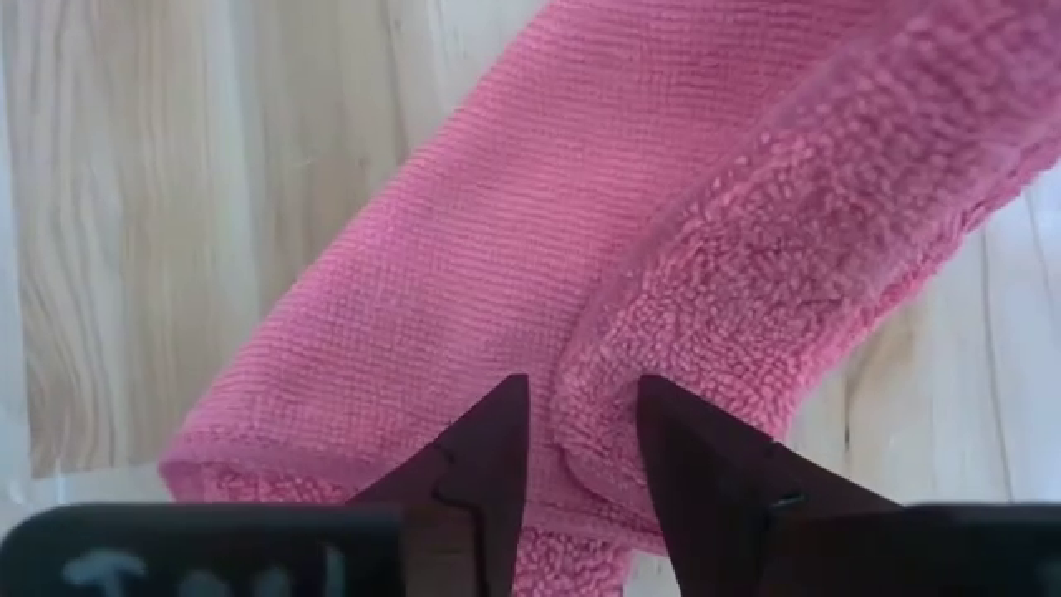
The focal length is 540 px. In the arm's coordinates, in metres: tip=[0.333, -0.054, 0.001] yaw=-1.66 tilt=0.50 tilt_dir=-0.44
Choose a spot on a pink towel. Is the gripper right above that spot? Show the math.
Pink towel: pixel (579, 359)
Where the gripper would land: (584, 393)
Error right in the image ≈ -0.003 m
Error up in the image ≈ 0.007 m
Image right, in the arm's axes = (cos(yaw), sin(yaw)) = (cos(-1.66), sin(-1.66)) = (-0.089, -0.996)
Image up, in the arm's axes = (-sin(yaw), cos(yaw)) = (0.996, -0.089)
Move = error right × image right + error up × image up = -0.003 × (-0.089, -0.996) + 0.007 × (0.996, -0.089) = (0.007, 0.002) m
Target = tip + move = (0.333, -0.054) + (0.007, 0.002) = (0.340, -0.052) m
Length of the move = √(0.007² + 0.002²) = 0.007 m
Lined up (within 0.02 m)? 0.007 < 0.02, so yes
